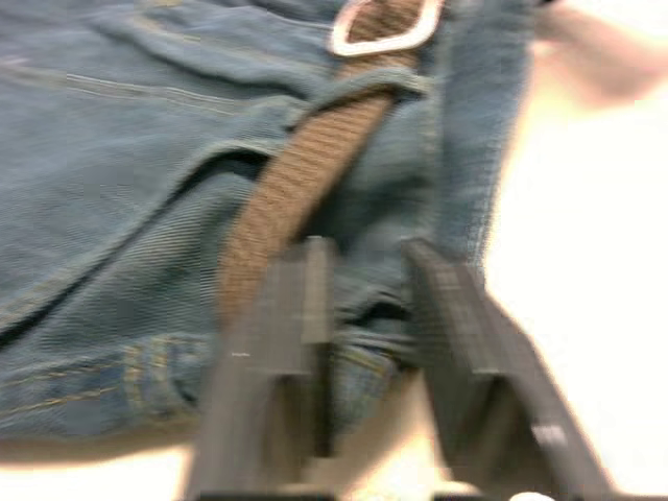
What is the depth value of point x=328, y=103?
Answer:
About 12.6 cm
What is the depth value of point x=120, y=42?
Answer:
About 20.3 cm
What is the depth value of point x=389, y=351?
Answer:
About 8.8 cm
